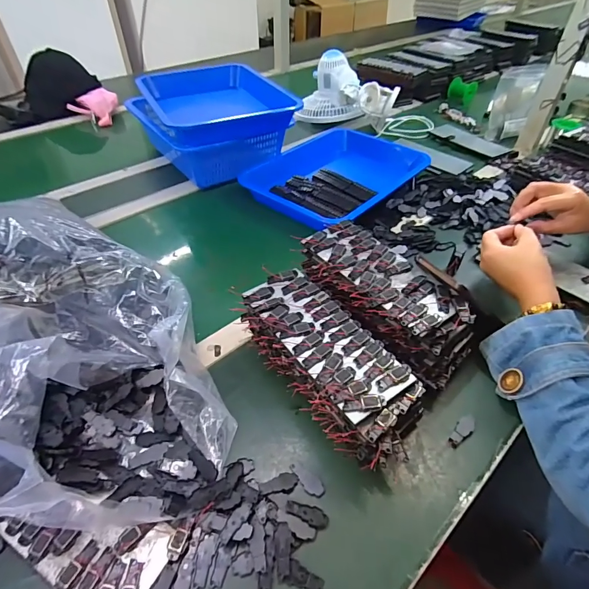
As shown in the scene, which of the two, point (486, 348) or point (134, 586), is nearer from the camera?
point (134, 586)

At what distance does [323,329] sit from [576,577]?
18.67 inches

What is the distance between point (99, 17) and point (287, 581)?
84.03 inches

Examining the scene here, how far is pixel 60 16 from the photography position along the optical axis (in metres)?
1.529

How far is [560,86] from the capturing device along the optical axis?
2.711 ft

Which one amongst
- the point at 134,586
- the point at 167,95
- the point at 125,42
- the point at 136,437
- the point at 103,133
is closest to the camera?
the point at 134,586

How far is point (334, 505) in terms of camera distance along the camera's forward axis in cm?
35.1

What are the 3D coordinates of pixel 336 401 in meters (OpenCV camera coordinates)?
(0.038, 0.098, 0.341)

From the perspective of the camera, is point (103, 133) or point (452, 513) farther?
point (103, 133)

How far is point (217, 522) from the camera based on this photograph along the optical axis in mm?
335

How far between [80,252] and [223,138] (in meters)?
0.409

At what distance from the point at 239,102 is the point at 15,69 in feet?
4.132

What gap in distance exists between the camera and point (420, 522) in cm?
34.5

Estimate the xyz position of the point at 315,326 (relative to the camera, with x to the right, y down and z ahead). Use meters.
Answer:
(0.023, 0.035, 0.403)

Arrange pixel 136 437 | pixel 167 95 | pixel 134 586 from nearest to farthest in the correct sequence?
pixel 134 586, pixel 136 437, pixel 167 95

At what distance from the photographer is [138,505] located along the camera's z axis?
0.337 metres

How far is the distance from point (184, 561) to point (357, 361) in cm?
23.0

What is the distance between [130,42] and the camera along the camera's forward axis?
1.761 m

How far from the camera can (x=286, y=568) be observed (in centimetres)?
31.4

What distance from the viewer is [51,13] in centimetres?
150.5

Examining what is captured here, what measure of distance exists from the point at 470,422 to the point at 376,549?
16.8 centimetres

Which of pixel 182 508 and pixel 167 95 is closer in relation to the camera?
pixel 182 508

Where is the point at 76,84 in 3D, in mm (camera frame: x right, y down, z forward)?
(-622, -599, 1065)
